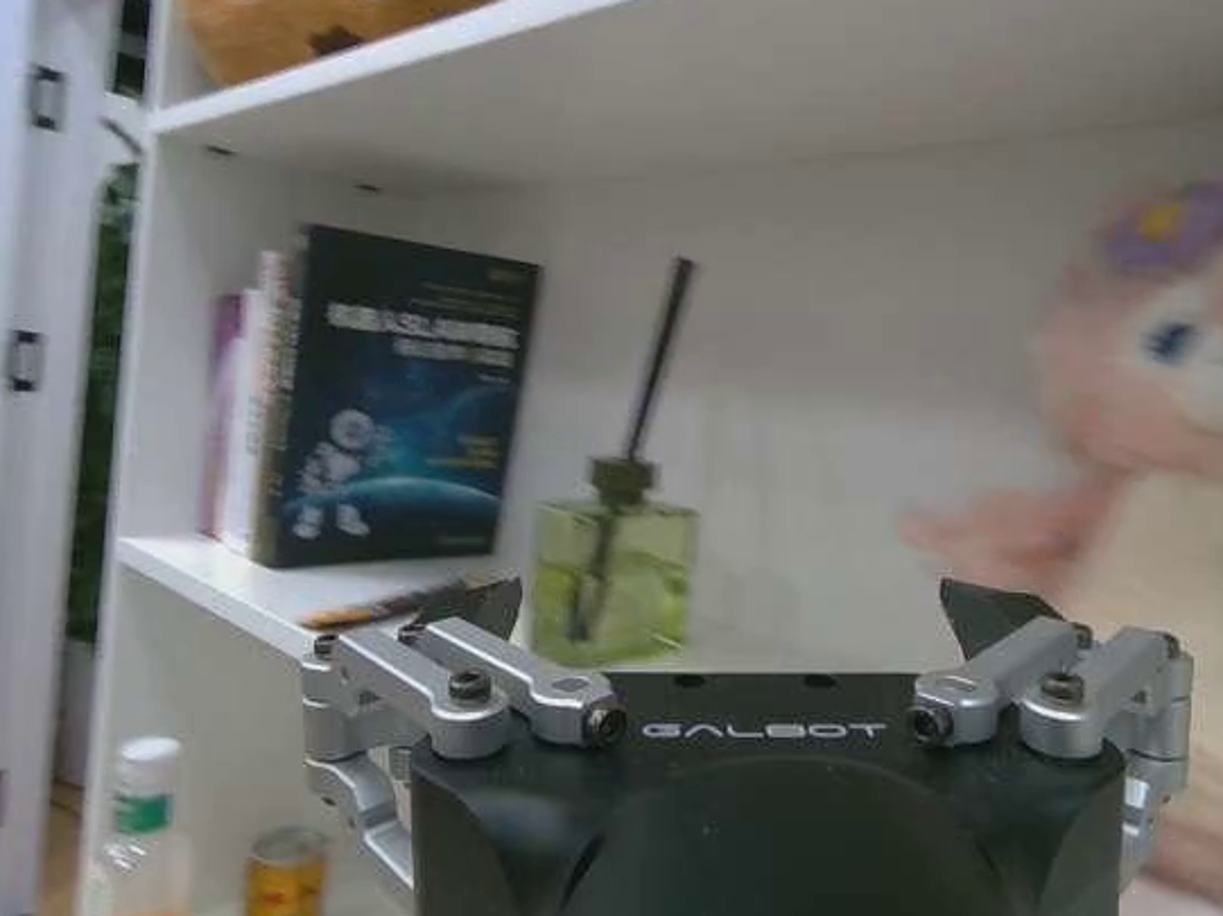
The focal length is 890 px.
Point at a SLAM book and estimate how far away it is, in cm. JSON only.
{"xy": [401, 340], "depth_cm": 69.8}
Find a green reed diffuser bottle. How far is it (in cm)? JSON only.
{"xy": [618, 550], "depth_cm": 50.7}
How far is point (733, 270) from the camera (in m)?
0.631
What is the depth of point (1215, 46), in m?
0.364
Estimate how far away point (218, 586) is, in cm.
59.9
